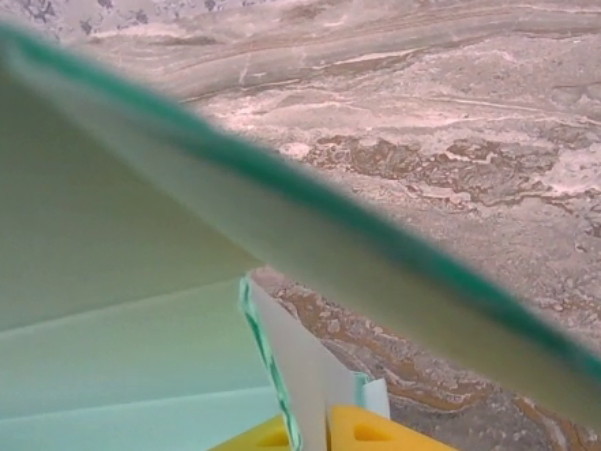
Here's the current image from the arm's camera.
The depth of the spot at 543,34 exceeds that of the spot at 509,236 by 10 centimetres.
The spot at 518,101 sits 27 centimetres from the camera.
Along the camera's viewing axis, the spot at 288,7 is 41 centimetres out.
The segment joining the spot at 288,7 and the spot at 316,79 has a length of 11 centimetres.
